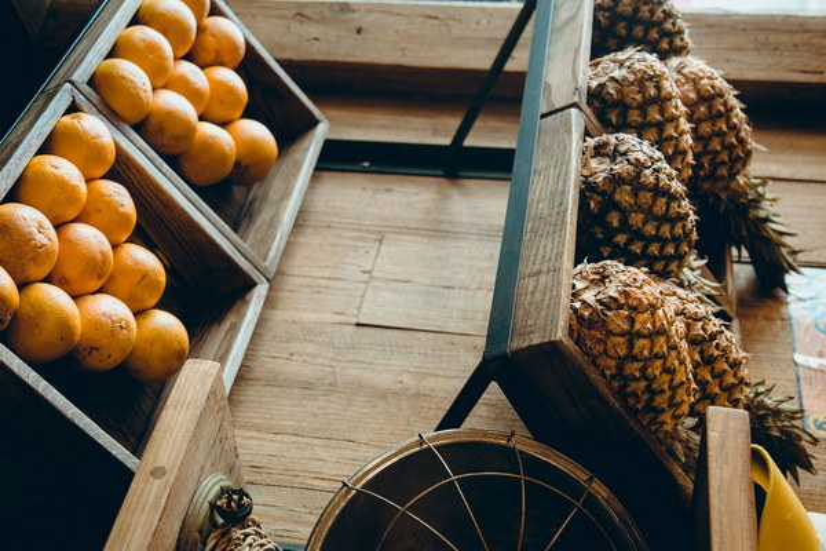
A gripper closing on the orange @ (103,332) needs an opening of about 7 cm.
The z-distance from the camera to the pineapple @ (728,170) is 119 cm.
